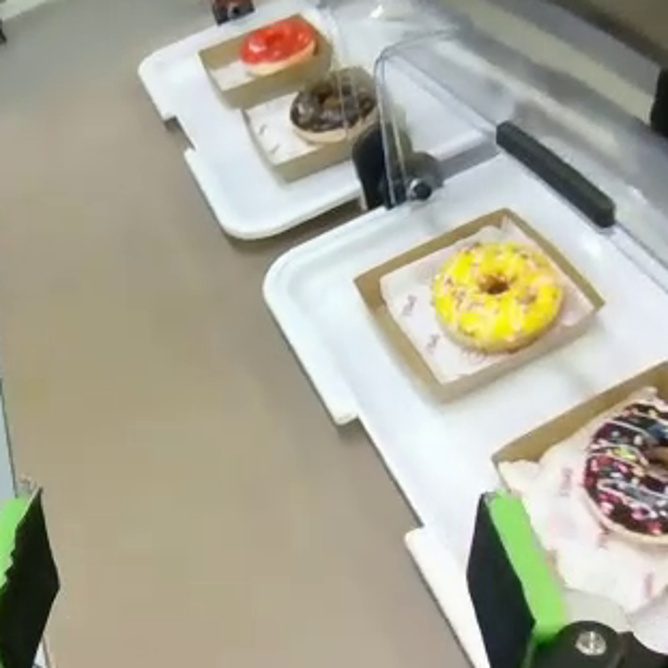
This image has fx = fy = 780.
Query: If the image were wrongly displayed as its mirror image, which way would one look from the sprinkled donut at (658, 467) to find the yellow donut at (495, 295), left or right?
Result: right
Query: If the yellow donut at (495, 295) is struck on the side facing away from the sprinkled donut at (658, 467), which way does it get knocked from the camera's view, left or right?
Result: right
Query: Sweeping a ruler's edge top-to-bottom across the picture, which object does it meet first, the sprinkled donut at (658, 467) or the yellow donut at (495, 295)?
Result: the yellow donut
